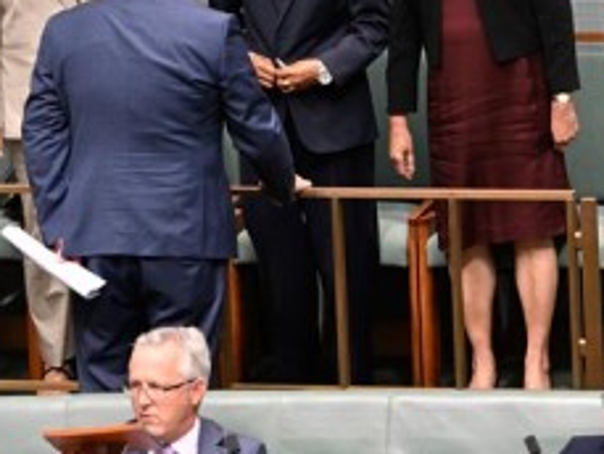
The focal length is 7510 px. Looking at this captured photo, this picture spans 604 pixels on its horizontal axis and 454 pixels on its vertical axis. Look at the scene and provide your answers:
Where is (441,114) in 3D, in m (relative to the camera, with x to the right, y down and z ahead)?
(0.35, -0.28, 18.67)

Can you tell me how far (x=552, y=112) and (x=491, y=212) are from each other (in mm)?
288

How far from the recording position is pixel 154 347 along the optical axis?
14.8 meters

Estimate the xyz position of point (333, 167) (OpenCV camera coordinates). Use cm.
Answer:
(8, -15, 1889)

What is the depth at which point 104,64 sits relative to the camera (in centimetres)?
1708

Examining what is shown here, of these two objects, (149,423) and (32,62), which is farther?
(32,62)

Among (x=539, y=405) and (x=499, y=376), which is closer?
(x=539, y=405)

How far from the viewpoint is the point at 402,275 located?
20.7 metres

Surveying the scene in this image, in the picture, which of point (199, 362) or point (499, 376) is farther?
point (499, 376)

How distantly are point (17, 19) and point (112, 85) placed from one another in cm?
231

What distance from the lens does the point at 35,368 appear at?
19683 mm

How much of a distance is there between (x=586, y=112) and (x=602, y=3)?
0.37 m

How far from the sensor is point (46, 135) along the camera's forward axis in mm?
17277

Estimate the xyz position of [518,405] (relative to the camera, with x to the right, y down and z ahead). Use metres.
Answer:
(0.44, 0.36, 15.38)

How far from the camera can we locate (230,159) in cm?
2078

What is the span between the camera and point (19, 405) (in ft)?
51.7

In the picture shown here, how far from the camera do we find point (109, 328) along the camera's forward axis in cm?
1722

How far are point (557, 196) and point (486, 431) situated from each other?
2208 mm

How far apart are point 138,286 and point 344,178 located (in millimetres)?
1762

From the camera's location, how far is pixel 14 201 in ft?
64.3

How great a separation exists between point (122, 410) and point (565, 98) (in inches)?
119
